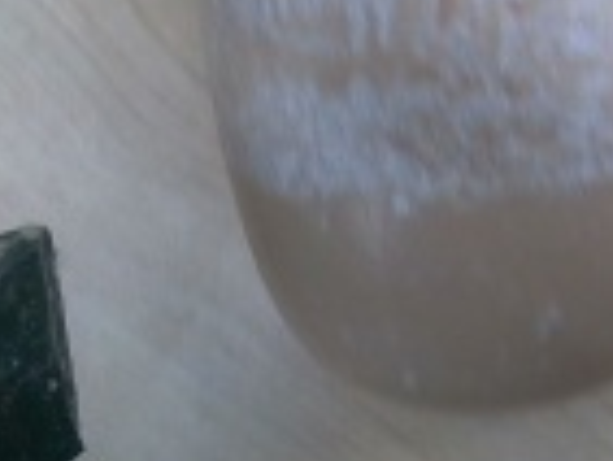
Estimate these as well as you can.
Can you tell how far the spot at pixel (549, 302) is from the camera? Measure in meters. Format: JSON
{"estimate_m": 0.098}
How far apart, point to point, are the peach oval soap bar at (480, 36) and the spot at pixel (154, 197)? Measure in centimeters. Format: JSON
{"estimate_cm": 5.9}
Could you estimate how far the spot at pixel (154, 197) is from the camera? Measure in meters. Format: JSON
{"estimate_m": 0.133}
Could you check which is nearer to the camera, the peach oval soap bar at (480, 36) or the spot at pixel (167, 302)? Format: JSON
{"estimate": "peach oval soap bar at (480, 36)"}
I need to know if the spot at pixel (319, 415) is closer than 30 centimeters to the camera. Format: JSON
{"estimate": true}
